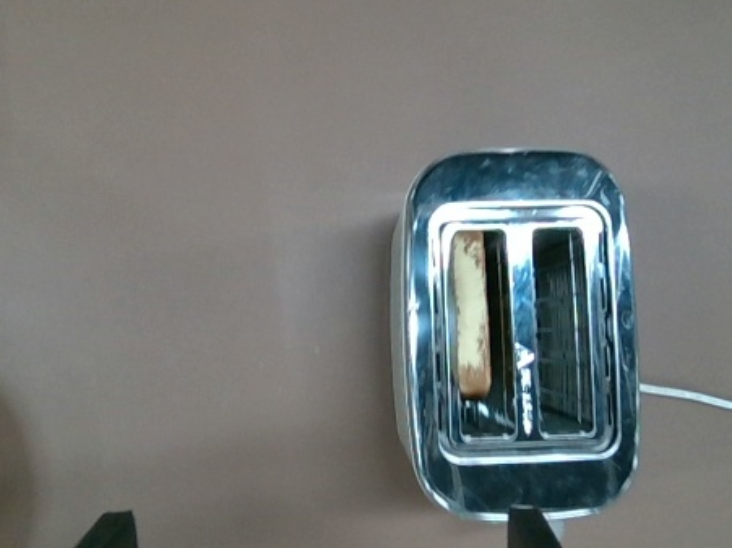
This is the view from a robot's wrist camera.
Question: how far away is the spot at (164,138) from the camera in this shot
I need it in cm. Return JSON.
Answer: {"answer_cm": 60.2}

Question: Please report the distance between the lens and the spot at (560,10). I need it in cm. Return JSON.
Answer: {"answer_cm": 61.9}

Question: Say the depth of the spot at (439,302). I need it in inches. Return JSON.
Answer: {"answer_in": 16.3}

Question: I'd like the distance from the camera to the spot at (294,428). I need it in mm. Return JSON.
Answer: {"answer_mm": 576}

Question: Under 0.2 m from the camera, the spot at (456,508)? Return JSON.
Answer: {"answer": false}

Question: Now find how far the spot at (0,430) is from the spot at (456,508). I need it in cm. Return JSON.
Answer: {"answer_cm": 43.4}

